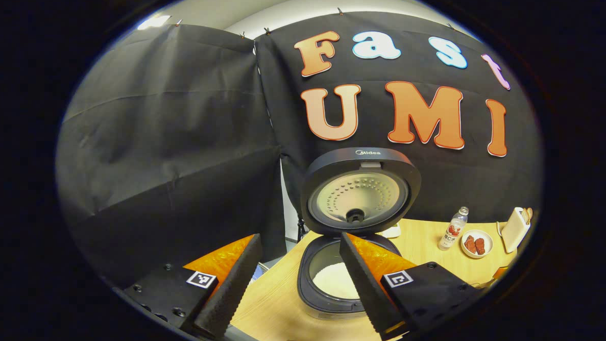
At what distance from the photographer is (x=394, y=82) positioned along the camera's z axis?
0.500 m

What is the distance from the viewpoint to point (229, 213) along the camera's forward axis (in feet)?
2.419

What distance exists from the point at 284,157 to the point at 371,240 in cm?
81.5

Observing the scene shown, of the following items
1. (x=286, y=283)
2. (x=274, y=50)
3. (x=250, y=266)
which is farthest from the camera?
(x=274, y=50)

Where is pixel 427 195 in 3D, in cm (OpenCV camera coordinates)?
(53.8, 12.3, 54.6)

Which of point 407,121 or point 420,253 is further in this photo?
point 407,121

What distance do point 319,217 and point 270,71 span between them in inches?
39.51

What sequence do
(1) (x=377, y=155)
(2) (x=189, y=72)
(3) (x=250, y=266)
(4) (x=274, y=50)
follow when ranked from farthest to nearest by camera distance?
(4) (x=274, y=50), (2) (x=189, y=72), (1) (x=377, y=155), (3) (x=250, y=266)

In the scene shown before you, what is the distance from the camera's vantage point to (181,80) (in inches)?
17.68

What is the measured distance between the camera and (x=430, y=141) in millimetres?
493

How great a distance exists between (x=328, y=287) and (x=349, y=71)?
0.917m

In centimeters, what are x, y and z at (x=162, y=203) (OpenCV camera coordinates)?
(-49.7, 13.3, 40.8)

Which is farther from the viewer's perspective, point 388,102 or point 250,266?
point 388,102

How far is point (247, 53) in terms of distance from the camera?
78.0 centimetres

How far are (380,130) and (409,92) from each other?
0.237 m

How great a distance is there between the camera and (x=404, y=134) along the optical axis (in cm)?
55.9

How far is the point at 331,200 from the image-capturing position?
0.306 m

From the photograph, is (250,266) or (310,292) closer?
(250,266)

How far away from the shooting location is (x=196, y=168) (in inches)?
21.61

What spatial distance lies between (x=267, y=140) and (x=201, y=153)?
435mm

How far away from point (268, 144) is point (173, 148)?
1.847 ft

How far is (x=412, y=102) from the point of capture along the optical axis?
0.489m

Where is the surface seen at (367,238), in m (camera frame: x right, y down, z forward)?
(0.158, 0.187, 0.341)
